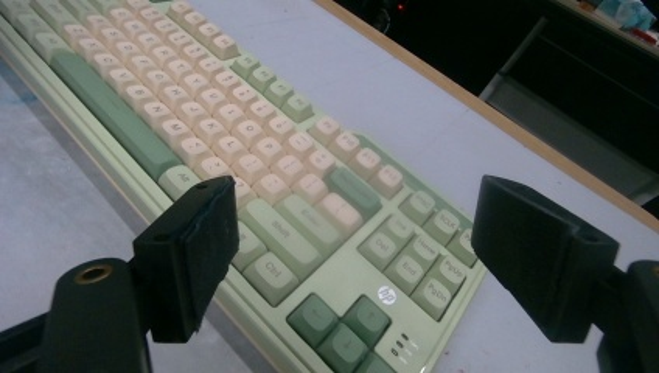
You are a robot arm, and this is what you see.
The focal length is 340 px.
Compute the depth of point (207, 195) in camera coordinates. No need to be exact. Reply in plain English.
About 9 cm.
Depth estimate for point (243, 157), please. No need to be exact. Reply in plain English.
20 cm from the camera.
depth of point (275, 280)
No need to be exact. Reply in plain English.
Looks like 16 cm.
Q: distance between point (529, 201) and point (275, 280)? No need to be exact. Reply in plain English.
It comes to 12 cm.
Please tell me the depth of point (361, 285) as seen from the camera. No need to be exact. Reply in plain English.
I'd estimate 18 cm.
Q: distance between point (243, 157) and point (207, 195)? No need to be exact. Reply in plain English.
~12 cm
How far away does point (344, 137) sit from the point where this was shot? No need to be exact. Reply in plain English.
23 cm, roughly.
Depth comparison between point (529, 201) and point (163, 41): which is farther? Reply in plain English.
Point (163, 41) lies farther out.
